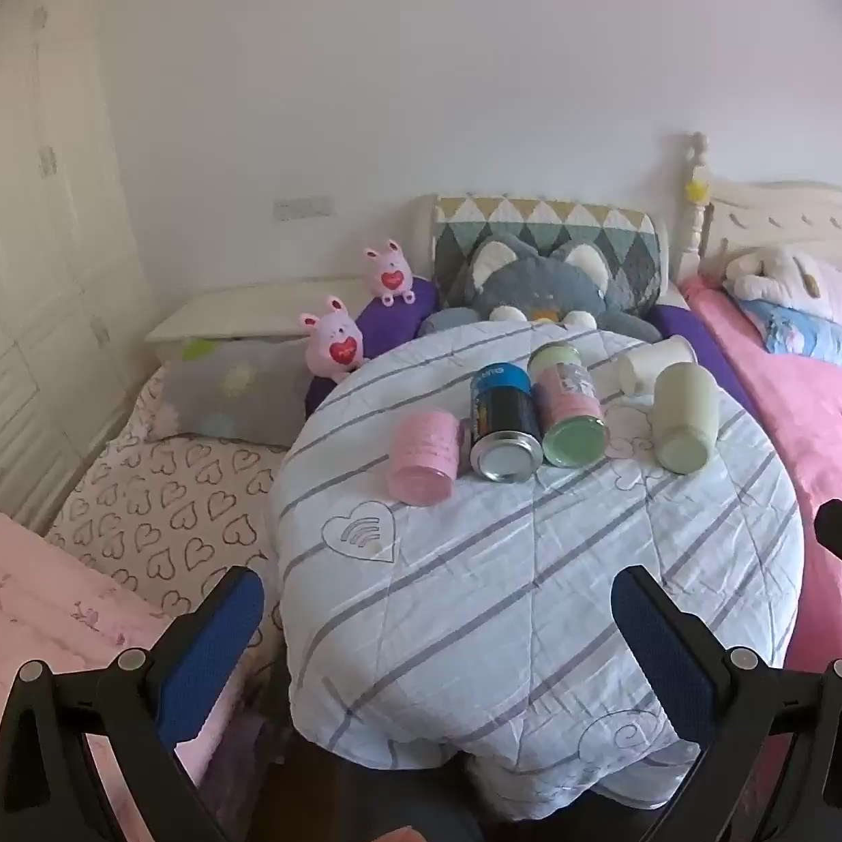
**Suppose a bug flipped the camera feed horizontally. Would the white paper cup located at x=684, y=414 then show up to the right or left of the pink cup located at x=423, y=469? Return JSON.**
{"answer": "left"}

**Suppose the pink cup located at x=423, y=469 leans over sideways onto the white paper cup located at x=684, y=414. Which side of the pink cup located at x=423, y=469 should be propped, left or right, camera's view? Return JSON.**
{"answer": "right"}

